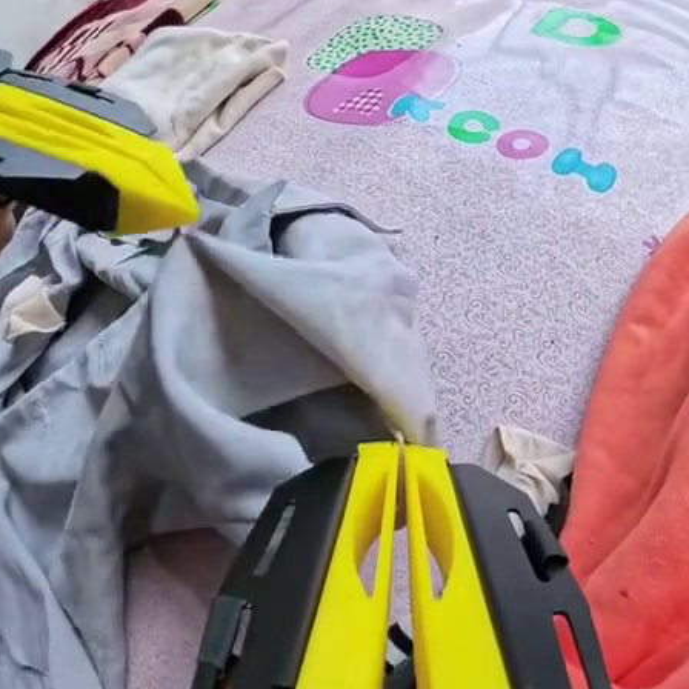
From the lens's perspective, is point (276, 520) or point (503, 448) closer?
point (276, 520)

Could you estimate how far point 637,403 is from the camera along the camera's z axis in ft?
0.633

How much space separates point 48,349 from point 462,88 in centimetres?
49.3

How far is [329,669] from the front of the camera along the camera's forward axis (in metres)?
0.054

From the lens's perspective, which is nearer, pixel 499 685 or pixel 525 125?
pixel 499 685

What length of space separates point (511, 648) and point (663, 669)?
0.366 feet

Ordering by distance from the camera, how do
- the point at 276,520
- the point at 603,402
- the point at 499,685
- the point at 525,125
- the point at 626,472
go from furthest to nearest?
the point at 525,125, the point at 603,402, the point at 626,472, the point at 276,520, the point at 499,685

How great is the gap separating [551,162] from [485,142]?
5.9 cm

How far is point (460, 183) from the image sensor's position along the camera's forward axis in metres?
0.327

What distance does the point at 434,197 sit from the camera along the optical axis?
0.329m

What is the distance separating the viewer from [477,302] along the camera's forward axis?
27.6 cm

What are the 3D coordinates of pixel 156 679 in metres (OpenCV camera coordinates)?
(-0.156, 0.243, 0.247)

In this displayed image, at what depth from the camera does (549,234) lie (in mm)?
280

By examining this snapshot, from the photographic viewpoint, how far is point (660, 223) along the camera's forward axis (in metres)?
0.256

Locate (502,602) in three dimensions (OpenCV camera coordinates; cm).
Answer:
(2.7, 4.4, 6.2)

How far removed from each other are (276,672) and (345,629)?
0.014m

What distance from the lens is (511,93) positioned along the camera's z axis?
1.166 feet

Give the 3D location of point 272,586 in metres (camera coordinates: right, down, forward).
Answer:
(-0.014, 0.043, 0.069)

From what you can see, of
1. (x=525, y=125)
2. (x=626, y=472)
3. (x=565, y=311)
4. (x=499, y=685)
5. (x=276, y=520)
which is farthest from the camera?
(x=525, y=125)

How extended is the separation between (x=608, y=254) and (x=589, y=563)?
20.5 cm

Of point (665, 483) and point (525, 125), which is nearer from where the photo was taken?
point (665, 483)

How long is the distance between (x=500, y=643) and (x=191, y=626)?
0.284 meters

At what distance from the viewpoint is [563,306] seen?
0.840ft
